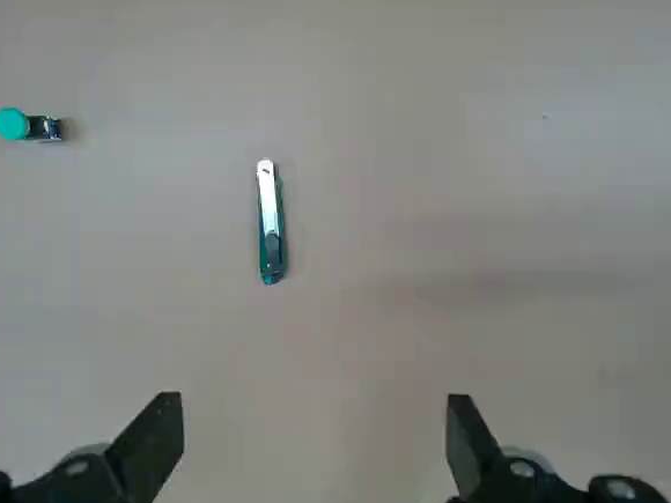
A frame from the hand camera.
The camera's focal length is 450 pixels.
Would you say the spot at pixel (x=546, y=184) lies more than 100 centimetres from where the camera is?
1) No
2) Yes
1) No
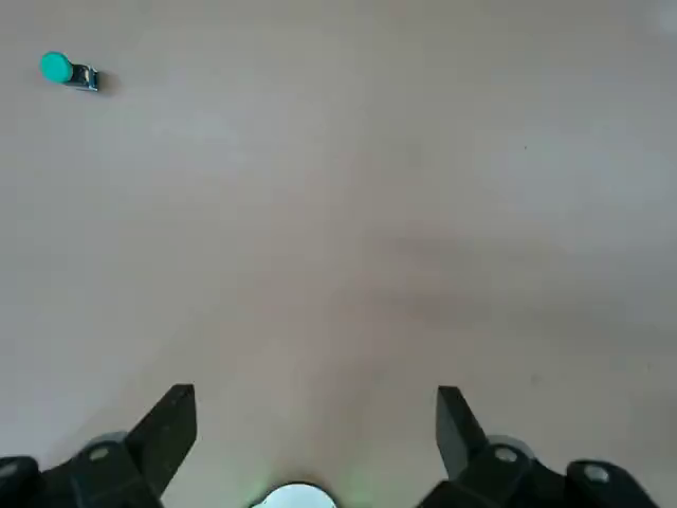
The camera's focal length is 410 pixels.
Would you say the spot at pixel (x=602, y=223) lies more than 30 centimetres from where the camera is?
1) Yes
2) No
1) Yes
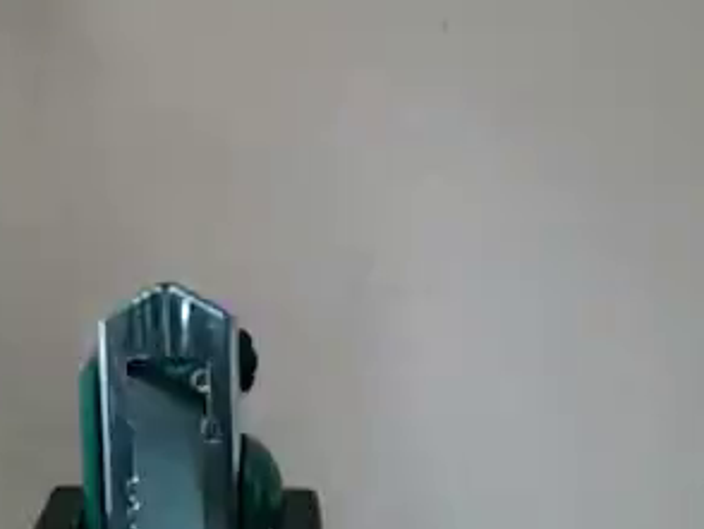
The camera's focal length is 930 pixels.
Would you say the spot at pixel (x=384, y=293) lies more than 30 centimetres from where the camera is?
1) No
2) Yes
2) Yes
